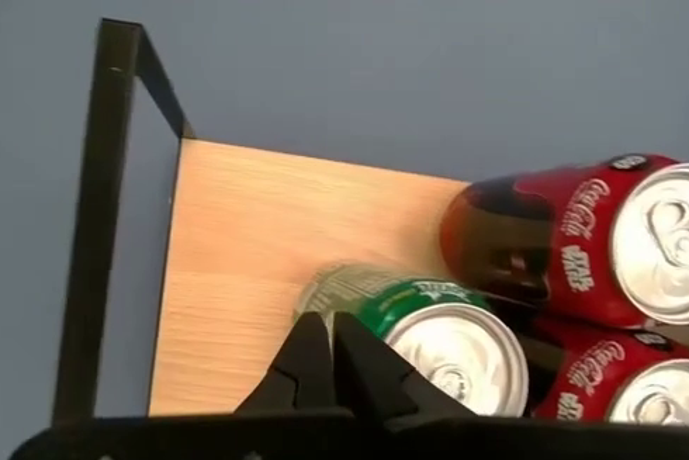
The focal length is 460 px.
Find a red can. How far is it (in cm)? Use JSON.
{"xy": [594, 241], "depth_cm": 15.6}
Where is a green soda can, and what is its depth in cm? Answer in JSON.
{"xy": [430, 317], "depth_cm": 13.8}
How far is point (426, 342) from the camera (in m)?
0.14
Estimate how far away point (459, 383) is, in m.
0.14
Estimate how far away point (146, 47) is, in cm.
12.4
